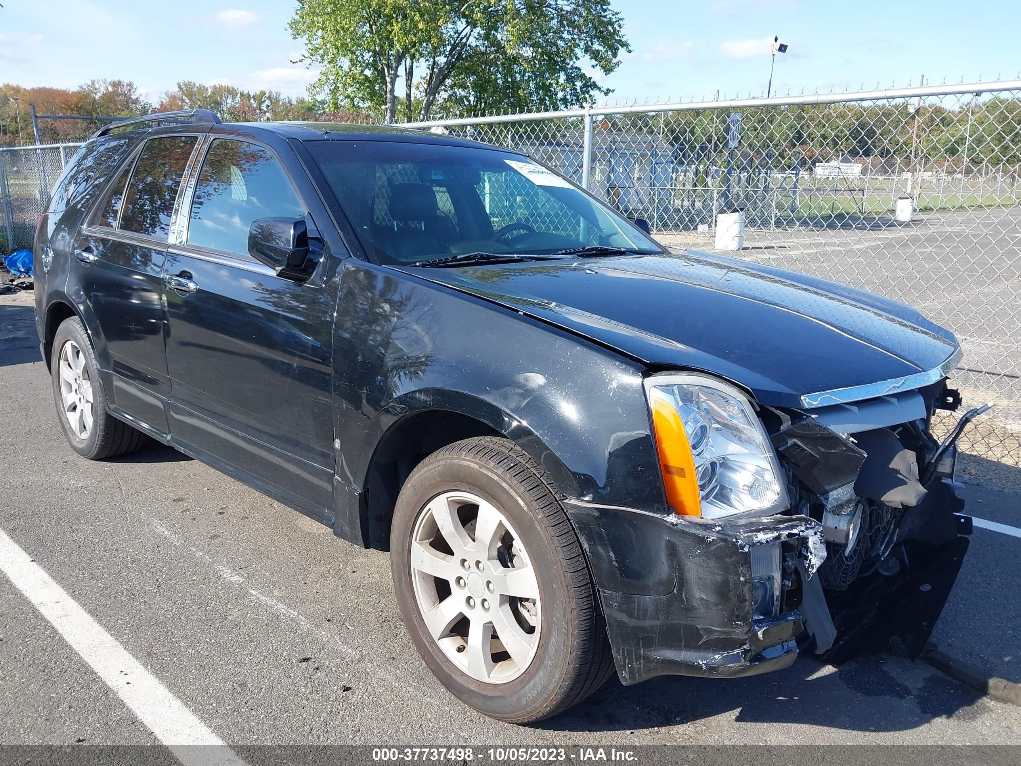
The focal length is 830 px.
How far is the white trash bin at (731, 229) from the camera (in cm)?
660.9
